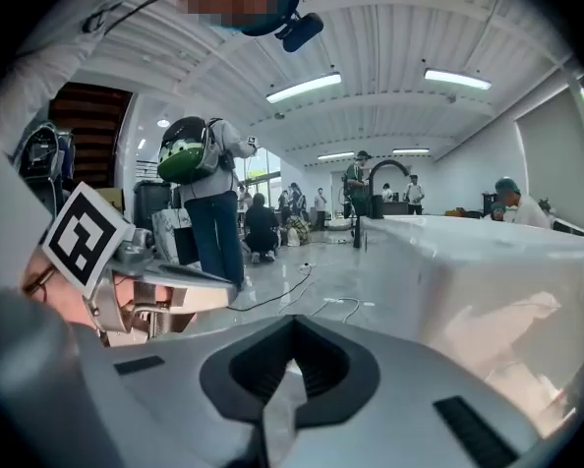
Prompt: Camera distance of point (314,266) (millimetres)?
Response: ~1689 millimetres

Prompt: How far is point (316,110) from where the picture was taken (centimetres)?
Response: ~259.5 centimetres

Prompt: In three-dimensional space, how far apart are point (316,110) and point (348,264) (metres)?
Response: ~3.108 metres

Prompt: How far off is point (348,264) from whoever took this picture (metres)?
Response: ~1.651 metres

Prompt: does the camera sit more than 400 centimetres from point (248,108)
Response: no

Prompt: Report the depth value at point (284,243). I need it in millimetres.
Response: ~3226 millimetres

